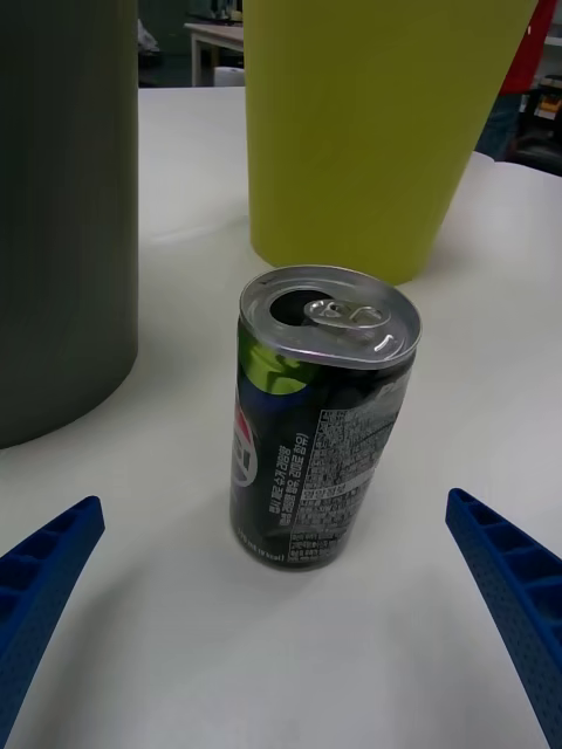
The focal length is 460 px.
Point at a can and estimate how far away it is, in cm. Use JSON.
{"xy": [320, 416], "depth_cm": 12.3}
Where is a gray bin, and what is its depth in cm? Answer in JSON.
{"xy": [63, 211], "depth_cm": 16.4}
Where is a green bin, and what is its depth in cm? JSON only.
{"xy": [376, 129], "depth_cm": 27.7}
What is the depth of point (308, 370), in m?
0.116
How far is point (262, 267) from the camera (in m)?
0.370
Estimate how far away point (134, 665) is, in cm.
15.0
